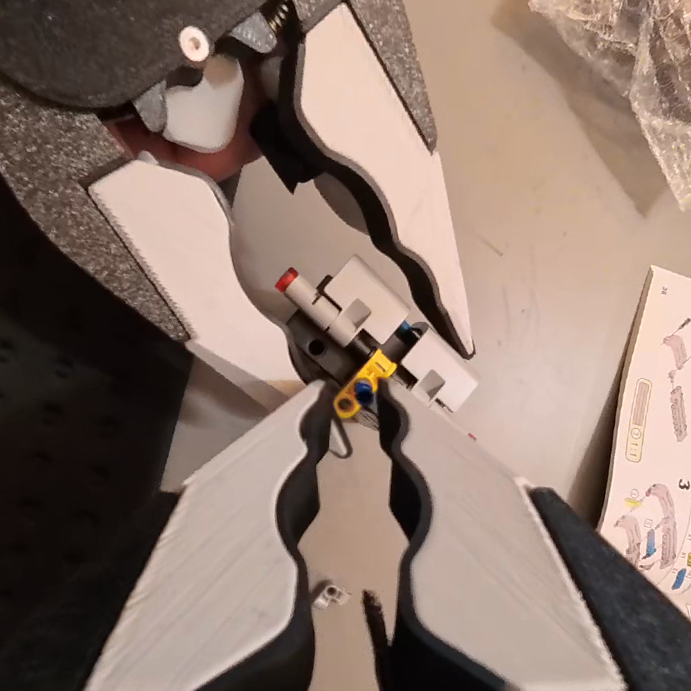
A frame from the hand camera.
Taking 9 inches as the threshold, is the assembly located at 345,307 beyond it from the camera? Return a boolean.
False
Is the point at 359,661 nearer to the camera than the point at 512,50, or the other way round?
point at 359,661
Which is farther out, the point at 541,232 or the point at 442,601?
point at 541,232
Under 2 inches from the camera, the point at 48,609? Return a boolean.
False
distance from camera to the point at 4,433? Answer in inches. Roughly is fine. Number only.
9
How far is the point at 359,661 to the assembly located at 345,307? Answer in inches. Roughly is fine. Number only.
8
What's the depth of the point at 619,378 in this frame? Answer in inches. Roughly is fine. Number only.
12
